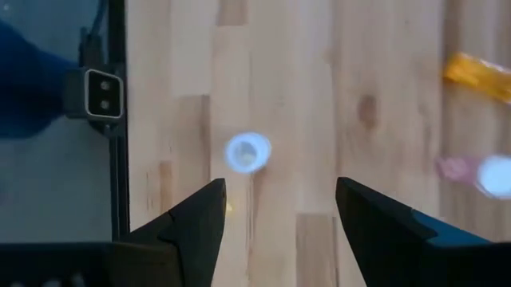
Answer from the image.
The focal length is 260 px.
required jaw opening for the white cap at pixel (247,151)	5 cm
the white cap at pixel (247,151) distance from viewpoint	26 cm
